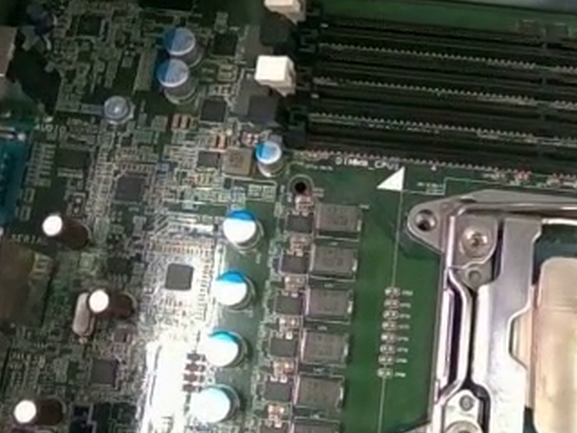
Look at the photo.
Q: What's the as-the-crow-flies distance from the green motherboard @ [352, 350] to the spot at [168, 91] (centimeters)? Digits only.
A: 8.0
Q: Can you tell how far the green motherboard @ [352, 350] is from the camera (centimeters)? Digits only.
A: 17.2
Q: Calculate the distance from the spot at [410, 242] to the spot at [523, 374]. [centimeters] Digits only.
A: 4.1
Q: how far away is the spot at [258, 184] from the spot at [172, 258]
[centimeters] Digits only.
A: 2.8
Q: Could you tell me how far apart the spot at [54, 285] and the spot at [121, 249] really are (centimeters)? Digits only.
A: 1.8
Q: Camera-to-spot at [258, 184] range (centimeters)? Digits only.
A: 18.4
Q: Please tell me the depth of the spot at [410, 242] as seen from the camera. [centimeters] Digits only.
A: 17.6
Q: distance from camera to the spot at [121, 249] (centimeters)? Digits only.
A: 18.3
